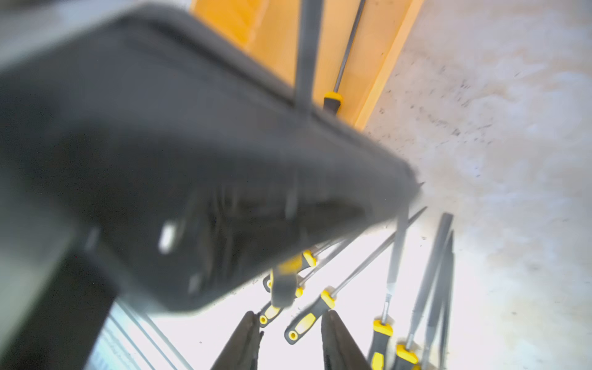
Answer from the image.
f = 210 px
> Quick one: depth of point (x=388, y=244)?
18.9 centimetres
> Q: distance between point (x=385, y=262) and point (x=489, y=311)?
8.3 centimetres
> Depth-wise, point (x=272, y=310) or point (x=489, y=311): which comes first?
point (x=489, y=311)
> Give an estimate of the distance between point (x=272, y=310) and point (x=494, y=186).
22.6 centimetres
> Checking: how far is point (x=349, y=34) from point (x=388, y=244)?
18.2 centimetres
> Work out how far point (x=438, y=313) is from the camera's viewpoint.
17.7 centimetres
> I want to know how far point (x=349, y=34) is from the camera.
19.0 centimetres
